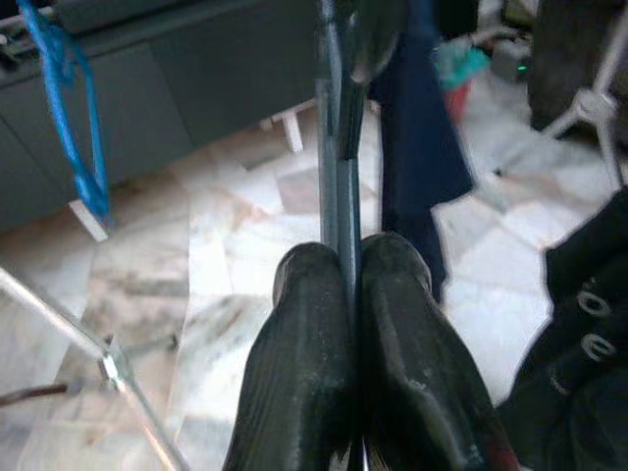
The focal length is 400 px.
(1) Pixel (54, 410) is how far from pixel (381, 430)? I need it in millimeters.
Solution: The distance is about 1077 mm.
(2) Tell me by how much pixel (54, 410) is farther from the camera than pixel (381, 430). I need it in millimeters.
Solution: I'd say 816 mm.
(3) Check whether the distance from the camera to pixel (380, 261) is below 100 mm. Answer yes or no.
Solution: Yes
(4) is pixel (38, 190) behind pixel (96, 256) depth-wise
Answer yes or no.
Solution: No
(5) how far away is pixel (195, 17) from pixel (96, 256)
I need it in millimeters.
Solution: About 753 mm apart.
